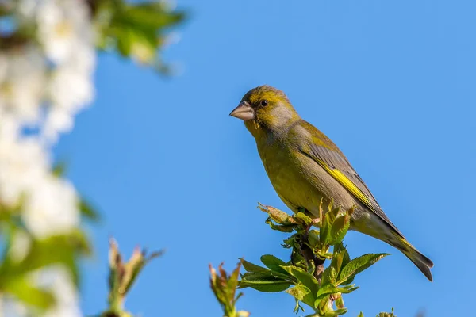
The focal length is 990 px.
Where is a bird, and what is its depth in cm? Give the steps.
Location: (314, 169)
Edge pixels: (241, 99), (431, 280)
Apparent size = √((431 − 241)² + (280 − 99)²) = 262 px
Physical size ≈ 14.3 cm
Distance from the camera = focal length × physical size ÷ apparent size = 990 × 14.3 ÷ 262 = 54.0 cm
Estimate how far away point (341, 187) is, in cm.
54.4
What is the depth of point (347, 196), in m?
0.54
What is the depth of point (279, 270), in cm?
35.3
